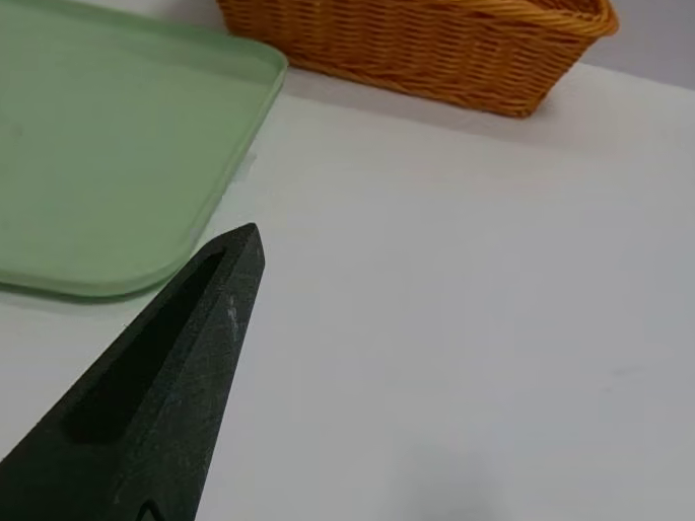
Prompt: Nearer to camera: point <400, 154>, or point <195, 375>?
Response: point <195, 375>

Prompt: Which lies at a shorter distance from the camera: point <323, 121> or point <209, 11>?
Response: point <323, 121>

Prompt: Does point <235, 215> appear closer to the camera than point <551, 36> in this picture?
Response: Yes.

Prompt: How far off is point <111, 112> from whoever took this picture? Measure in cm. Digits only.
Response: 38.6

